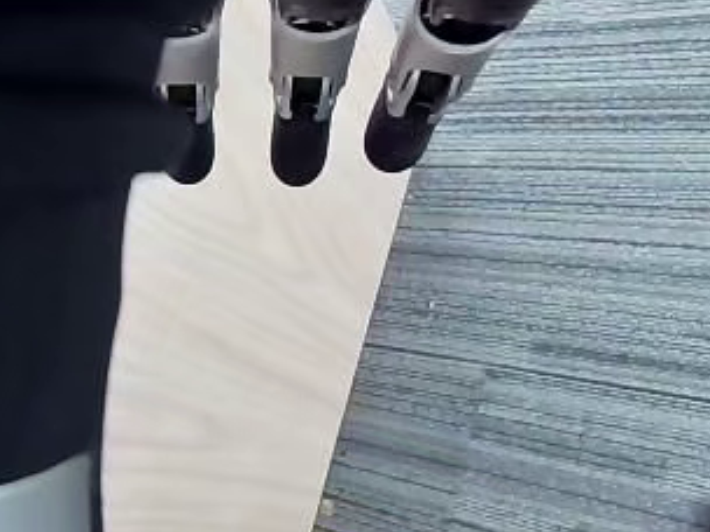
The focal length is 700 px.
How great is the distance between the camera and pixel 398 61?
159 millimetres

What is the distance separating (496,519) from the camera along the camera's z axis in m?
0.611

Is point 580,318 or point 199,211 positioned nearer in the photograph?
point 199,211

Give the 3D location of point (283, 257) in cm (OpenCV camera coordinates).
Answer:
(-5.0, -0.6, 50.0)

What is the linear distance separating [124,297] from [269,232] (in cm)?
15.3

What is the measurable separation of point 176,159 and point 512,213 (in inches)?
25.70

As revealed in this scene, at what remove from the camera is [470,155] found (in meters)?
0.735

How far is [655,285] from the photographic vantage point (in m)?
0.639

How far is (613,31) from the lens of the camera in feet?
2.390

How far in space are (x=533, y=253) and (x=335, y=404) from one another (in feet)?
0.720

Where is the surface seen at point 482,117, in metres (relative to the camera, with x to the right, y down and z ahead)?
(0.115, -0.140, 0.744)

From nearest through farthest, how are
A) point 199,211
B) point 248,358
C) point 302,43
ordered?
point 302,43 < point 199,211 < point 248,358

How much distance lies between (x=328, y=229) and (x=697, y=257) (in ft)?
0.958

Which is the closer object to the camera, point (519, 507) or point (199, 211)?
point (199, 211)

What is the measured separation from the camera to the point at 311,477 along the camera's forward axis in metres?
0.625

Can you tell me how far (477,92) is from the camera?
2.483ft

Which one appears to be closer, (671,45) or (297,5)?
(297,5)

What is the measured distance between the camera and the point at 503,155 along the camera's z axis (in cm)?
72.3

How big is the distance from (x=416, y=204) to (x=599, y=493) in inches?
12.09

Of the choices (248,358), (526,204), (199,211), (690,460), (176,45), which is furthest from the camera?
(526,204)

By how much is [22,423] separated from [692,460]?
24.25 inches

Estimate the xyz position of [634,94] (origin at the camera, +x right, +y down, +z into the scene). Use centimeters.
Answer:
(23.1, -14.4, 70.1)

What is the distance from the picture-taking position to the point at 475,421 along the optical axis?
25.36 inches
